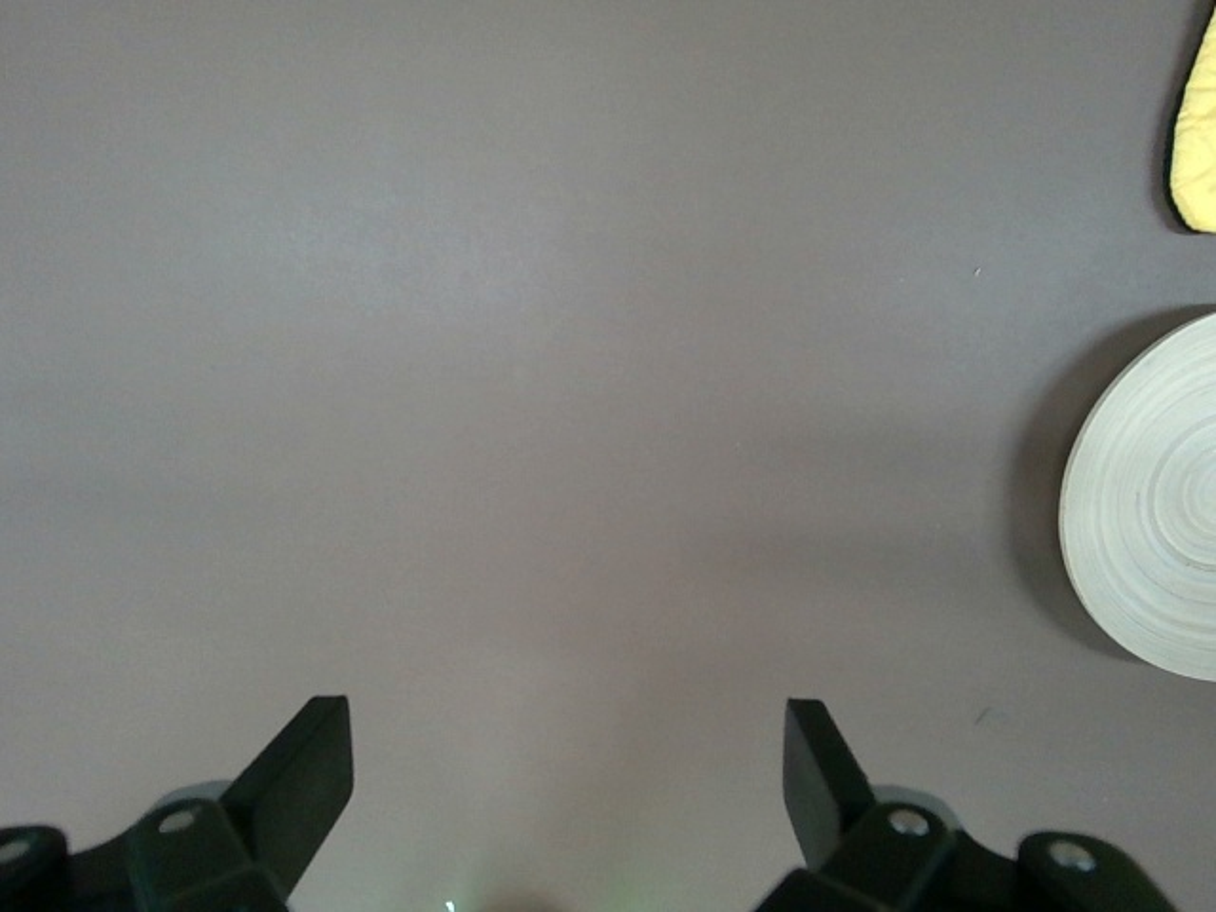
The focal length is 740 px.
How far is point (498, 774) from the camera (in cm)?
66.4
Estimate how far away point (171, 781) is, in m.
0.678
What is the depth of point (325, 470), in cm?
62.1
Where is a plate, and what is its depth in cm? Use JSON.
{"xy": [1137, 502], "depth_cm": 57.7}
